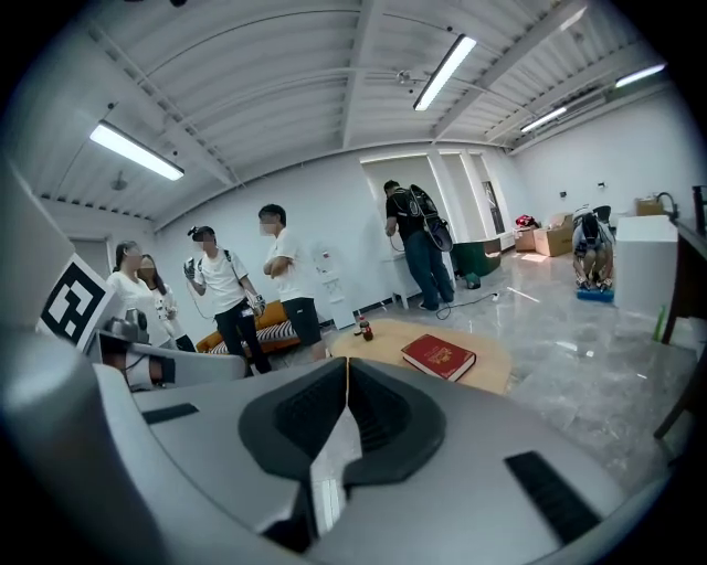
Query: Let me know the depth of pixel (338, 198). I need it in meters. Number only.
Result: 2.56
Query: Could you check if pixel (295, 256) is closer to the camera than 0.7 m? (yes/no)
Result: no
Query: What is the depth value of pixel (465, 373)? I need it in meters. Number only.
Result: 0.50
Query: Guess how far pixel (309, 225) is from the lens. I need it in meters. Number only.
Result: 2.53
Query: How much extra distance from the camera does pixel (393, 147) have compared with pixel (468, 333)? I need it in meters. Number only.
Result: 1.94
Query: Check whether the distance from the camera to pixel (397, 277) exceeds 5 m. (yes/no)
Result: no
